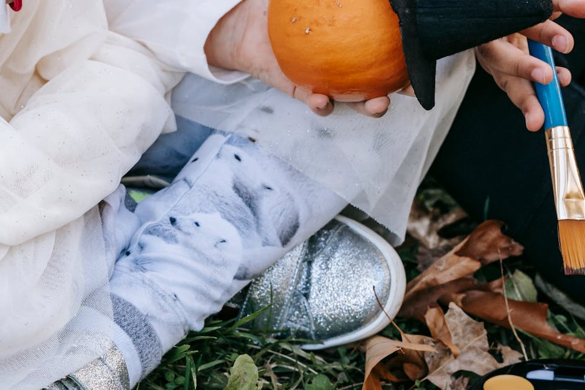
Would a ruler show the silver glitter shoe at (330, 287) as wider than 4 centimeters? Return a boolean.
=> True
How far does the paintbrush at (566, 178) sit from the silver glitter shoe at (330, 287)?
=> About 17.8 centimeters
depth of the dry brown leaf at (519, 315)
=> About 71.2 centimeters
